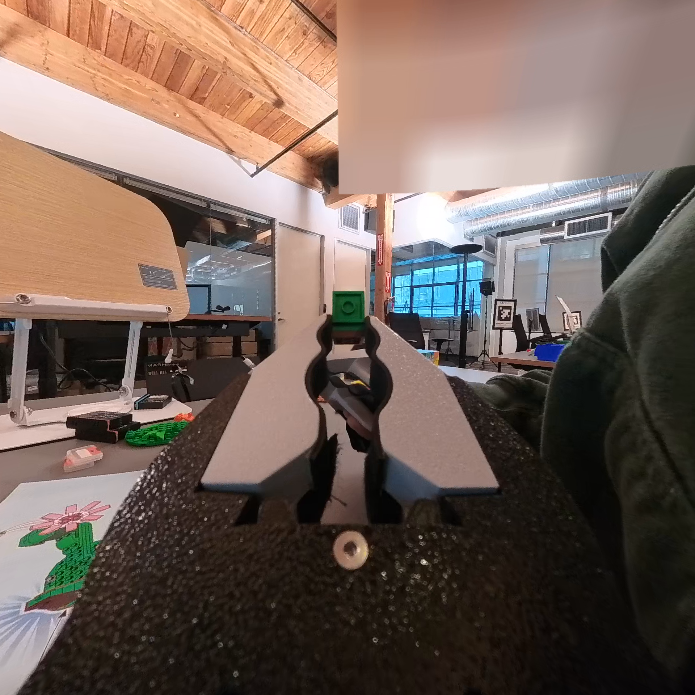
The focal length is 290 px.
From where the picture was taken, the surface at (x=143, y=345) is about 2.29 m away.
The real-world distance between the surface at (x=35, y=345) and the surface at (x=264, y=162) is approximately 3.75 m.
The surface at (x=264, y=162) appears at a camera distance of 4.10 m.
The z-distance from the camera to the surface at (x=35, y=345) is 1.42 m.
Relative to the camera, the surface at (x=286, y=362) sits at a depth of 0.10 m.
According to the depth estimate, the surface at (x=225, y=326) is 1.85 m from the camera.
